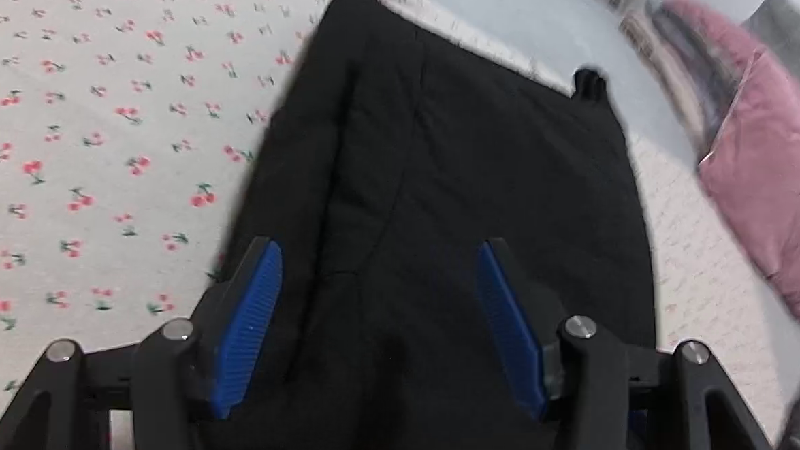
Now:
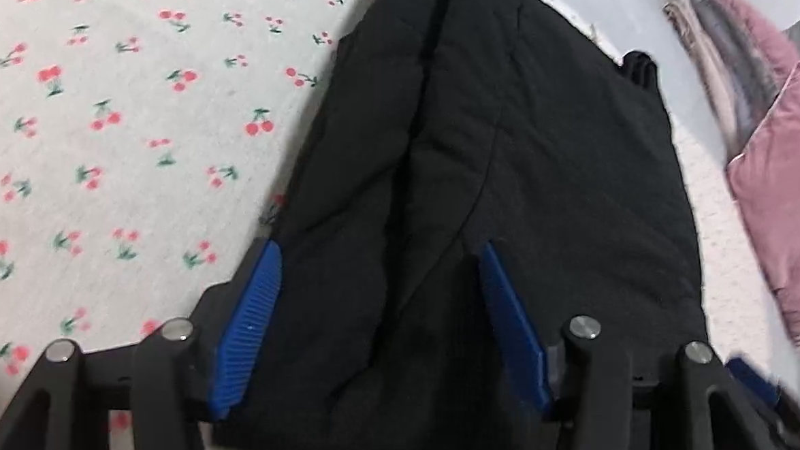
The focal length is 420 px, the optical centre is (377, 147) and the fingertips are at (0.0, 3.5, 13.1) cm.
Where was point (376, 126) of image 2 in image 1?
[297, 189]
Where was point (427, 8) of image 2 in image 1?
[340, 79]
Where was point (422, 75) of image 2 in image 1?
[336, 139]
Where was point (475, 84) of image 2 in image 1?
[381, 141]
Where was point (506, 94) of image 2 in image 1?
[410, 146]
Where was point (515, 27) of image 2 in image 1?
[419, 85]
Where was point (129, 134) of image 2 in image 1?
[99, 212]
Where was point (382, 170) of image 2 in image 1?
[303, 225]
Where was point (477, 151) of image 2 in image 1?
[383, 201]
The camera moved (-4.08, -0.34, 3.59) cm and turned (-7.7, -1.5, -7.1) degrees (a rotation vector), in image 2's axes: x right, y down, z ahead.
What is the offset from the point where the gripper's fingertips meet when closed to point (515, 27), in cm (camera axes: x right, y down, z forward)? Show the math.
Same point in image 1: (419, 85)
Lens distortion: too large to triangulate
Estimated depth ≈ 20.4 cm
Right of the camera ≈ 7.2 cm
Down from the camera ≈ -6.2 cm
Offset = (right, down, depth) - fingertips = (7.2, -6.2, 20.4) - (0.0, 3.5, 13.1) = (7.2, -9.7, 7.3) cm
Between the fingers? no
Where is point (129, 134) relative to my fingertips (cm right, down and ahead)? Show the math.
Same point in image 1: (99, 212)
Lens distortion: too large to triangulate
Estimated depth ≈ 16.8 cm
Right of the camera ≈ -11.4 cm
Down from the camera ≈ -0.6 cm
Offset = (right, down, depth) - fingertips = (-11.4, -0.6, 16.8) - (0.0, 3.5, 13.1) = (-11.4, -4.1, 3.7) cm
Between the fingers? no
